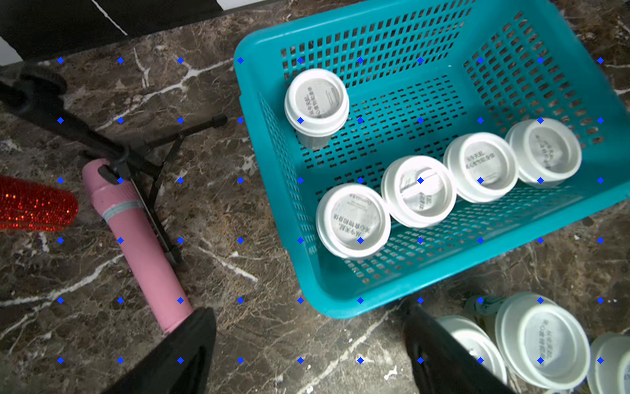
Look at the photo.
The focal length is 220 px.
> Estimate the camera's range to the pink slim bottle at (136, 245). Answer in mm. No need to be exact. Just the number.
242
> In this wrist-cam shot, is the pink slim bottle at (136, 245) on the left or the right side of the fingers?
left
